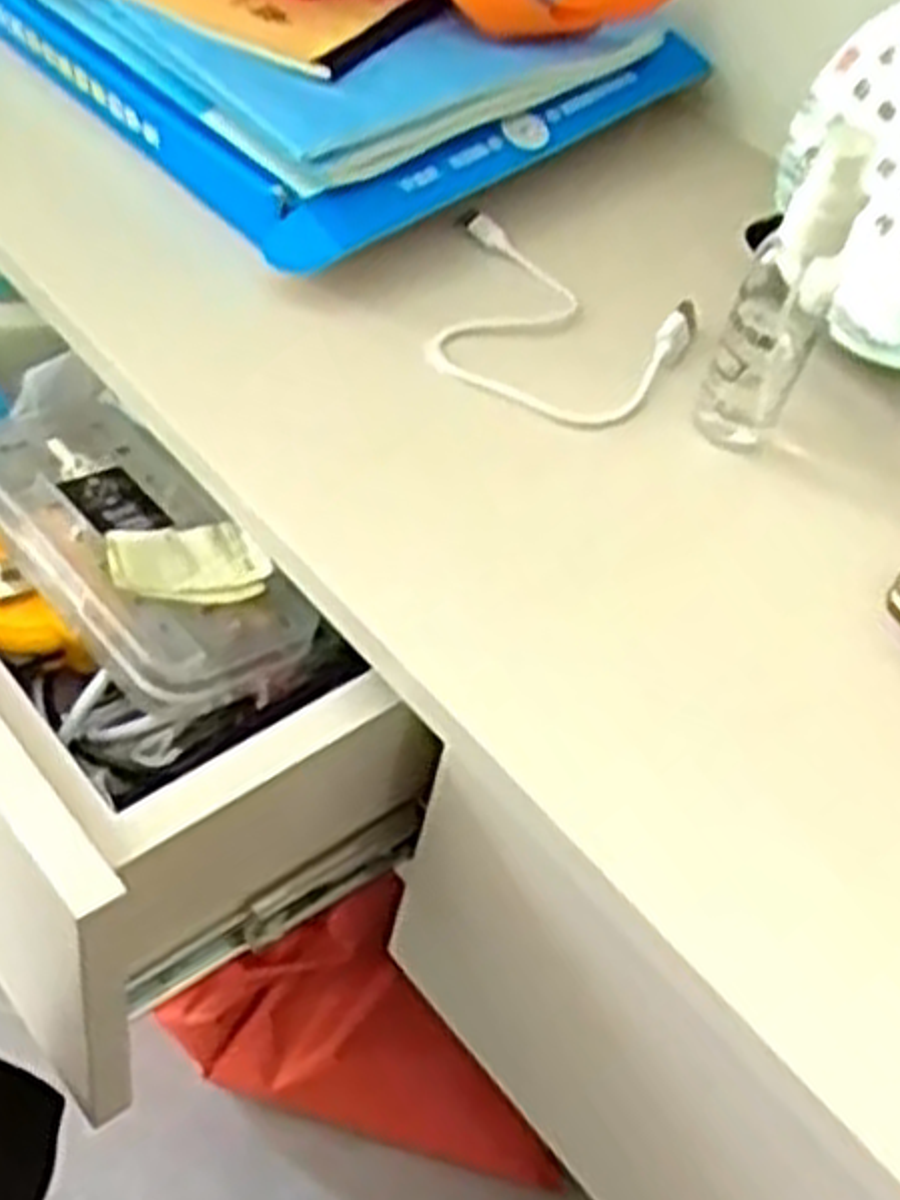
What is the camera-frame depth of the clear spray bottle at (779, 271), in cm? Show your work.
Edge pixels: (856, 128), (723, 447)
Actual size across the line of sight ≈ 12.8 cm
Apparent size = √((856 − 723)² + (447 − 128)²) = 346 px
Focal length ≈ 1450 px
Depth = focal length × actual size ÷ apparent size = 1450 × 12.8 ÷ 346 = 53.6 cm
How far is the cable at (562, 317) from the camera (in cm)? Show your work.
Edge pixels: (461, 223), (697, 324)
Actual size across the line of sight ≈ 10.7 cm
Apparent size = √((697 − 461)² + (324 − 223)²) = 257 px
Depth = focal length × actual size ÷ apparent size = 1450 × 10.7 ÷ 257 = 60.4 cm
